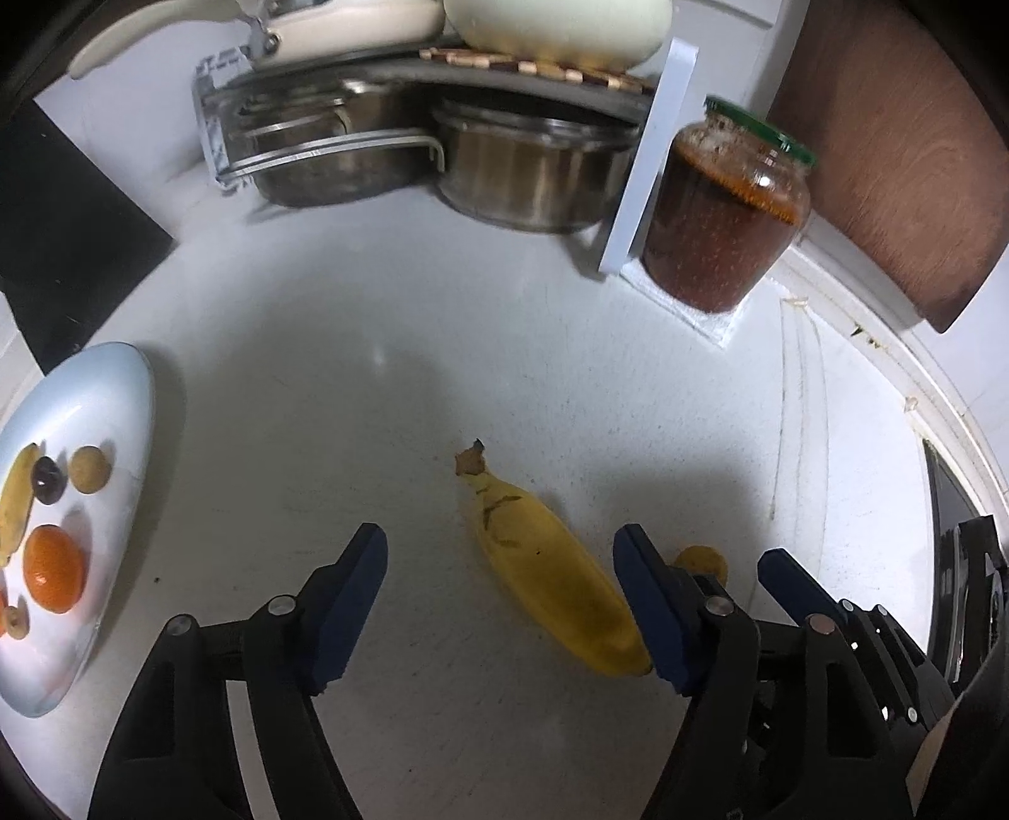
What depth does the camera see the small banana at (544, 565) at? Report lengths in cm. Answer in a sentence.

The small banana at (544, 565) is at a depth of 12.7 centimetres.

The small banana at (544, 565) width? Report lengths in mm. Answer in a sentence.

The small banana at (544, 565) is approximately 29 millimetres in width.

